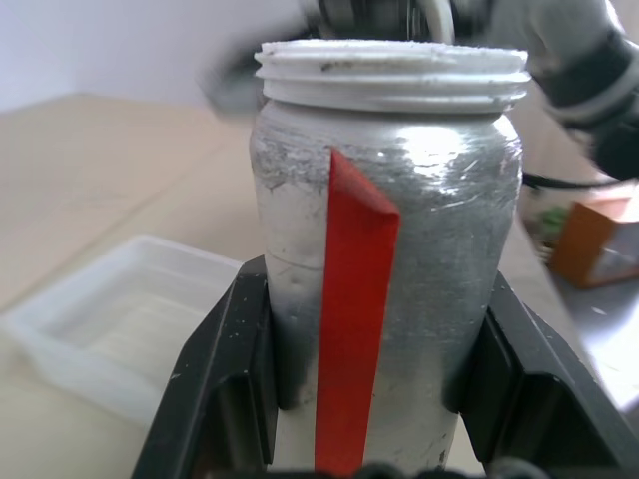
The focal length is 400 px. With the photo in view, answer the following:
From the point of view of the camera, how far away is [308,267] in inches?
2.44

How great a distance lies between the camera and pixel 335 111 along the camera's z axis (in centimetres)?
5.8

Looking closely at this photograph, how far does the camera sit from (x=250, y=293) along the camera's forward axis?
74 mm

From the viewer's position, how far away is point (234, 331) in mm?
66

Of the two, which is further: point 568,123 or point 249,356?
point 568,123

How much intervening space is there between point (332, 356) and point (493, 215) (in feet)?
0.110

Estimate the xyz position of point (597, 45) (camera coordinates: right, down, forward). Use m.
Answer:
(0.176, -0.126, 0.247)

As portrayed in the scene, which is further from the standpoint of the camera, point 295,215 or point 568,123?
point 568,123

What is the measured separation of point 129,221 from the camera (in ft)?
1.236

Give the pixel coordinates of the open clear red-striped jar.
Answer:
(384, 269)

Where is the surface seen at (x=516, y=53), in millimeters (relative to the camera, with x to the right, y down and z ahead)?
(28, -27, 56)

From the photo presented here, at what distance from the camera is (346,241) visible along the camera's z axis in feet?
0.187

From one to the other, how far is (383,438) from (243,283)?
4.0 centimetres

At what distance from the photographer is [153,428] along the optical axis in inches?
2.23

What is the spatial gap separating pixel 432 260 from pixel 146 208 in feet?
1.302

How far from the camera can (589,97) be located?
26.8cm

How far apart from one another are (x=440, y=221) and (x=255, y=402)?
0.040 m
